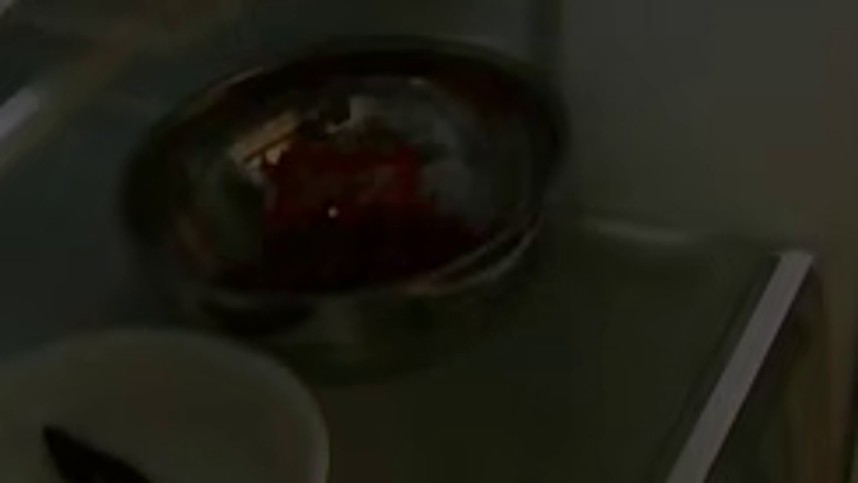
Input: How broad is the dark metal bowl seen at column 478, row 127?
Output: About 16.5 cm
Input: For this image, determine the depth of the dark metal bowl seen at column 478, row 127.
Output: About 58.5 cm
